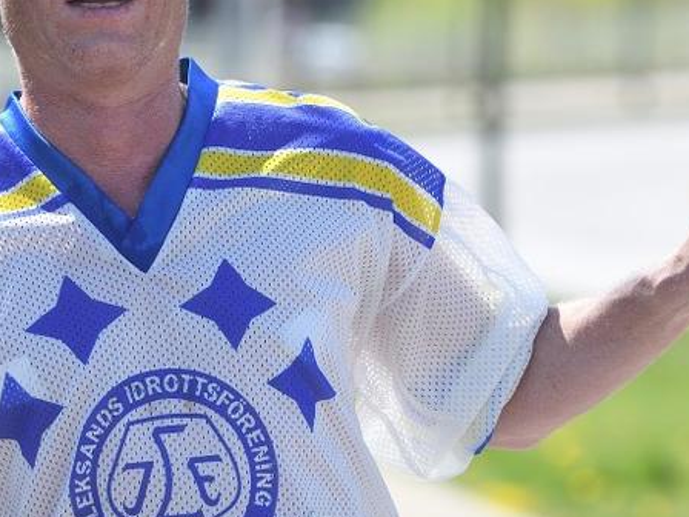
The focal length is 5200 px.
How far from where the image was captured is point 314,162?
6584 millimetres

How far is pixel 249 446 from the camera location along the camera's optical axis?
20.4ft

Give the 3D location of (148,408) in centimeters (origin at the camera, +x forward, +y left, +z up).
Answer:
(618, 23, -18)

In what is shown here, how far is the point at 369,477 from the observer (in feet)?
21.3

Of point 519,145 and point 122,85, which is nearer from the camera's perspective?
point 122,85

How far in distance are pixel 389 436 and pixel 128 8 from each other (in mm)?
984

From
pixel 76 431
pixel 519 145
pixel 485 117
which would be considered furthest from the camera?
pixel 519 145

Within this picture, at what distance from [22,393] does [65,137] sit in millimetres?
466

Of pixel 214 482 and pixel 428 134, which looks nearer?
pixel 214 482

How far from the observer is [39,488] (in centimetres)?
622

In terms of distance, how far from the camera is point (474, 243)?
6889 millimetres

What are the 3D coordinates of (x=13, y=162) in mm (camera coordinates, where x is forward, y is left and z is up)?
(6509, 415, 120)

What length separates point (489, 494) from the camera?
19880mm

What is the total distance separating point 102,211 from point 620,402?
18.9 meters

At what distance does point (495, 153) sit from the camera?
40433mm

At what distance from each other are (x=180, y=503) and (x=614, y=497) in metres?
13.6

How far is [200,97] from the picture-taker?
21.8 feet

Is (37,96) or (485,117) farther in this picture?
(485,117)

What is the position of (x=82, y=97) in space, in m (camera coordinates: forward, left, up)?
(6.47, 0.33, 0.20)

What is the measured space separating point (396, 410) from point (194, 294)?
2.76ft

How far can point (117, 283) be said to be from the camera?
247 inches

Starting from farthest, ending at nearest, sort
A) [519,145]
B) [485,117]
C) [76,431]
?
[519,145], [485,117], [76,431]

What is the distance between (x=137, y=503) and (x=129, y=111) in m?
0.58
